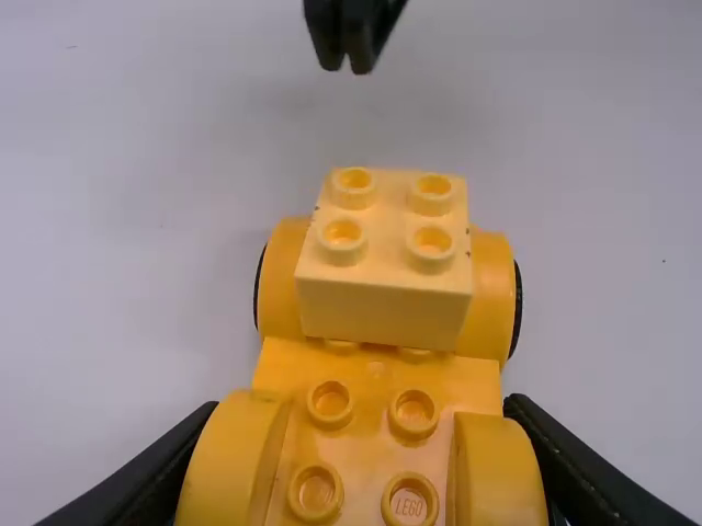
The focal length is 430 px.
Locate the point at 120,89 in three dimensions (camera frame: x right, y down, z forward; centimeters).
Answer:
(-11.2, -8.3, 19.8)

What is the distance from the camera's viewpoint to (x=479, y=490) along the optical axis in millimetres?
64

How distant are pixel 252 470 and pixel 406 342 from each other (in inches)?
1.43

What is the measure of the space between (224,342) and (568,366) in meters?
0.091

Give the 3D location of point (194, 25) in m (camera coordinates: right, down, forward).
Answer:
(-0.094, -0.137, 0.240)

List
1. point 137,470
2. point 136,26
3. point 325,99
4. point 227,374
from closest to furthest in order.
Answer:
point 137,470
point 227,374
point 325,99
point 136,26

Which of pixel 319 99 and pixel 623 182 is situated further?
pixel 319 99

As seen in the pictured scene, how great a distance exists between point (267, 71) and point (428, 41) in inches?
3.47

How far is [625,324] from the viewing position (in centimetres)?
11.9

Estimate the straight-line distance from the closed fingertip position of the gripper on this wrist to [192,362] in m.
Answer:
0.049

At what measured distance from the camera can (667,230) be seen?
141mm

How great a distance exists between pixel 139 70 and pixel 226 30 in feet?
0.185

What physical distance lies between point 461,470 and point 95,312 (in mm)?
108

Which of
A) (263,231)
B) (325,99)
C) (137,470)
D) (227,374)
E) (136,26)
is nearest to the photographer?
(137,470)

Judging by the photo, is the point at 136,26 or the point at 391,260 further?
the point at 136,26

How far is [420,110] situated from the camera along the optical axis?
0.610ft

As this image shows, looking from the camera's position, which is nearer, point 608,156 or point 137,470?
point 137,470

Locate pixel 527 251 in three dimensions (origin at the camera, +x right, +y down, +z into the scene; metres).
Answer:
(0.053, -0.005, 0.136)

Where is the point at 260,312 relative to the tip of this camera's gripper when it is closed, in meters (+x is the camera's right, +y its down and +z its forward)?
(-0.023, -0.024, 0.001)

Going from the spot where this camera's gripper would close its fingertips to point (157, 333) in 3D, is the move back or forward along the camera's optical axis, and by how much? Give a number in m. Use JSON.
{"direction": "forward", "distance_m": 0.023}

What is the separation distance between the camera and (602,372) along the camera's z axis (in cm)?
11.0

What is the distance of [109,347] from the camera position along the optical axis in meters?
0.115

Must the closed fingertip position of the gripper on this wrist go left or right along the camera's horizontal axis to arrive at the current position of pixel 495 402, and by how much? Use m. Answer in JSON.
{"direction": "right", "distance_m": 0.027}

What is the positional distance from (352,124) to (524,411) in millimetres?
135

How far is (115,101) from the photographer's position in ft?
0.628

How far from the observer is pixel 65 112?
186 mm

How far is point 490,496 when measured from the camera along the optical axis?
0.063 meters
